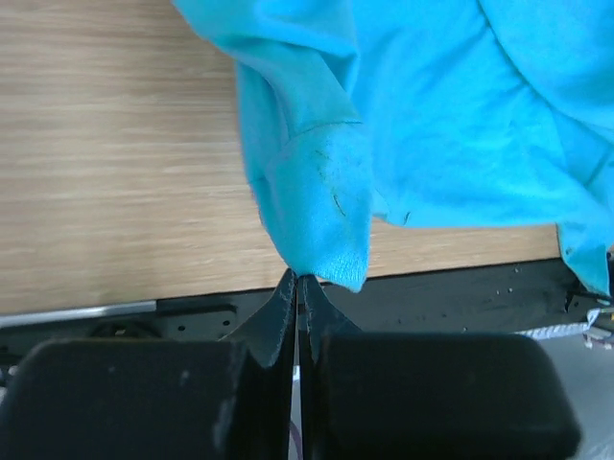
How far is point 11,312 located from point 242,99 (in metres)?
0.258

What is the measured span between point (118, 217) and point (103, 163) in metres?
0.043

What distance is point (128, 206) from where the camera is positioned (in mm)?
288

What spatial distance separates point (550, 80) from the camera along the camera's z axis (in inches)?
12.46

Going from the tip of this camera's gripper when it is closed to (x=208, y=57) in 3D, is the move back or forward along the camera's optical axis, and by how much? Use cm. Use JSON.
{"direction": "forward", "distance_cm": 10.4}

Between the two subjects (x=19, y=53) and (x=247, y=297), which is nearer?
(x=19, y=53)

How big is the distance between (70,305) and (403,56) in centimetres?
33.8

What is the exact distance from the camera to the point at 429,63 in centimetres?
29.5

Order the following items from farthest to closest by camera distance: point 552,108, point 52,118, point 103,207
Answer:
point 552,108
point 103,207
point 52,118

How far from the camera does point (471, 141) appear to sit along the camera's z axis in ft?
1.093

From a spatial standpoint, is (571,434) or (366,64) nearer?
(571,434)

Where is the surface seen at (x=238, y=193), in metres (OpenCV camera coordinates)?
(-0.056, -0.032, 0.304)

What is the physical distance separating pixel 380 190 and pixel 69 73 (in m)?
0.241

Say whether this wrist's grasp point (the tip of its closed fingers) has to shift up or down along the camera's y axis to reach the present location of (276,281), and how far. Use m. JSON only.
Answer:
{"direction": "down", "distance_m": 0.028}

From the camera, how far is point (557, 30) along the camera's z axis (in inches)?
11.70

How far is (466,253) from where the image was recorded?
1.302 feet

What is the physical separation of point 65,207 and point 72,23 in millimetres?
125

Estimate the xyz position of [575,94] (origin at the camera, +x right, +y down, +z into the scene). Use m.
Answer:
(0.229, -0.118, 0.319)

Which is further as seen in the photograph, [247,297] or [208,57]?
[247,297]

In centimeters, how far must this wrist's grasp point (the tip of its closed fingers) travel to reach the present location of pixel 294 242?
1.5

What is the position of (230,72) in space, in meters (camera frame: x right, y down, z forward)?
(-0.054, -0.111, 0.261)

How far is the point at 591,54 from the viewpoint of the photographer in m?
0.309

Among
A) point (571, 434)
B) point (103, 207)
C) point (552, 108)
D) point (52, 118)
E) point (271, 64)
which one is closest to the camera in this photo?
point (571, 434)

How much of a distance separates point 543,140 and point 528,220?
0.263 feet

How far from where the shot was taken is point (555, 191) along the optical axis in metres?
0.370

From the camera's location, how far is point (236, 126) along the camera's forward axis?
280 millimetres

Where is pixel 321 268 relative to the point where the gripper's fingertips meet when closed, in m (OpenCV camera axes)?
(0.009, -0.004, 0.001)
